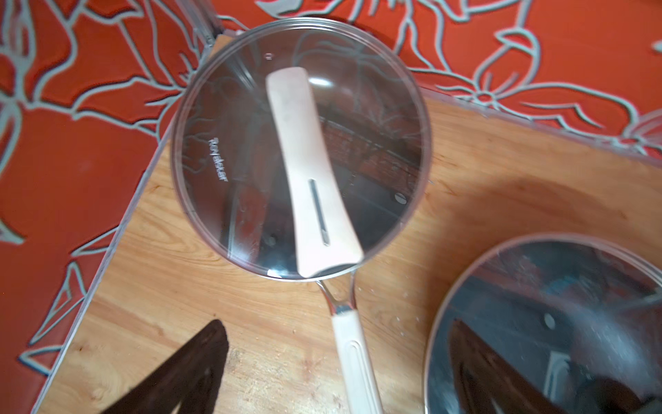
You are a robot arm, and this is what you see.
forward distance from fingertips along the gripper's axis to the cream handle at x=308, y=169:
137mm.
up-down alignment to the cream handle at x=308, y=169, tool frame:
Up 17mm.
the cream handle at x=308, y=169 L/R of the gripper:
Left.
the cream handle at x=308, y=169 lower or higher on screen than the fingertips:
Higher.
